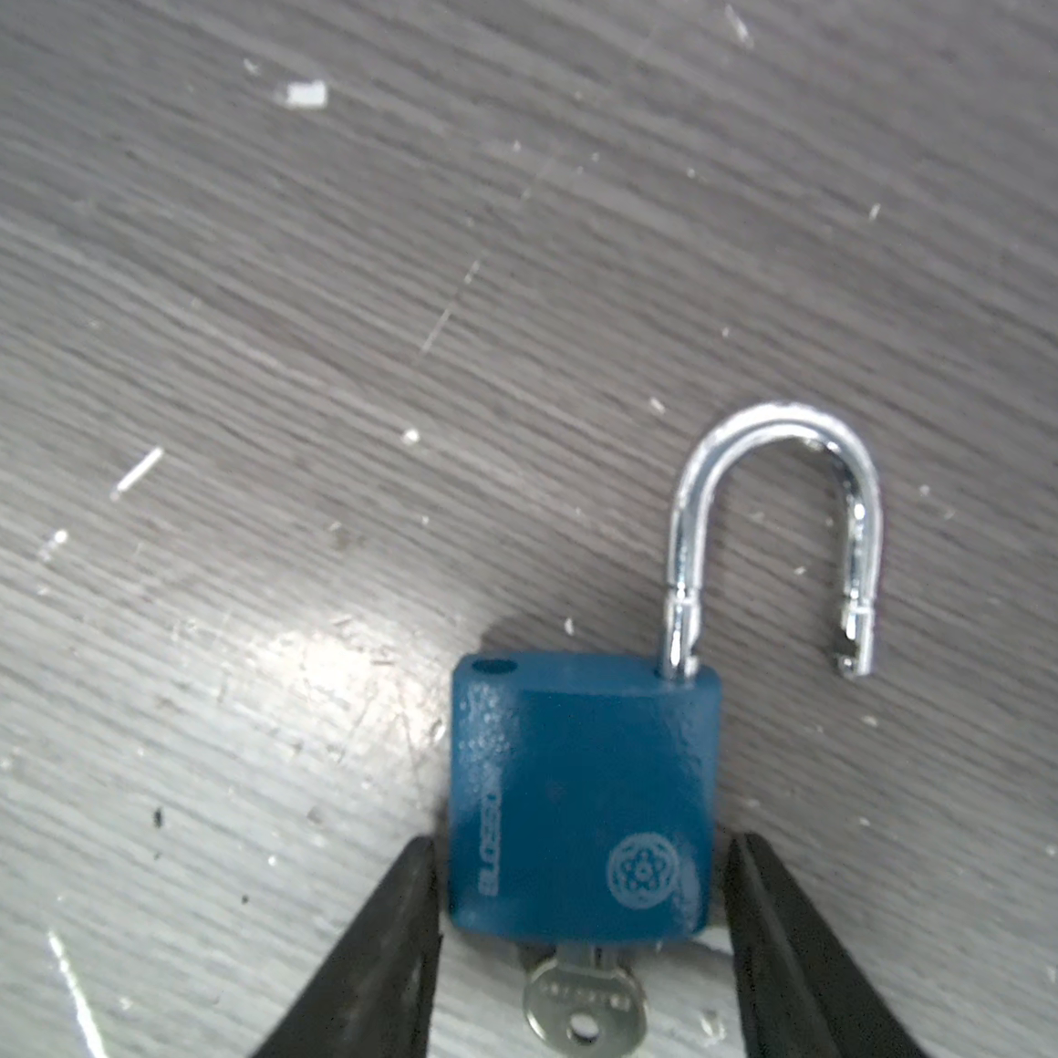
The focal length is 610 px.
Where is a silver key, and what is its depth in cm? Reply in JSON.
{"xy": [583, 1001], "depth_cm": 9.3}
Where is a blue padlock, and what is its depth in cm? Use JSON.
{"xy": [583, 796], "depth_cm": 8.2}
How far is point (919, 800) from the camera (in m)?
0.095
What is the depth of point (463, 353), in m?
0.090
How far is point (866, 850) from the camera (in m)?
0.097
